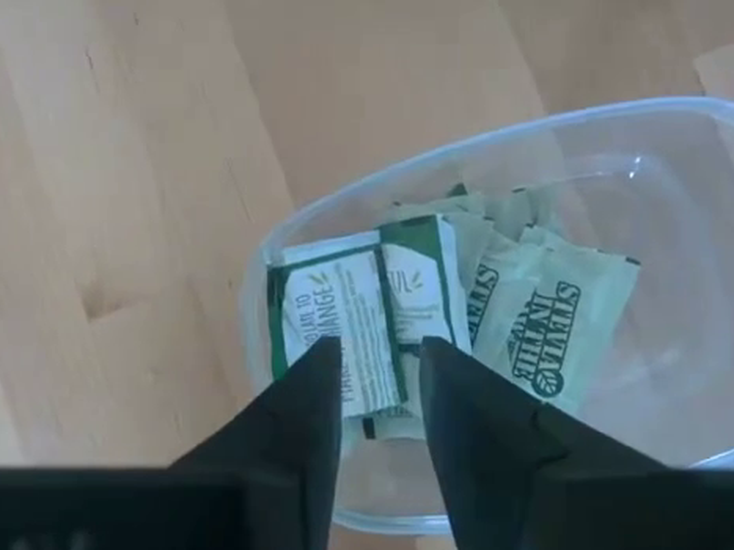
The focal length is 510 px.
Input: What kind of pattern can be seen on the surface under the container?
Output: The surface has a wood-grain pattern.
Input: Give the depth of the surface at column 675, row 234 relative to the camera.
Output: 0.174 m
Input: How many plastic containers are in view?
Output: Just one.
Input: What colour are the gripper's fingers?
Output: The gripper's fingers are black.
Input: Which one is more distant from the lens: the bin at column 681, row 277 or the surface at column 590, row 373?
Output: The bin at column 681, row 277
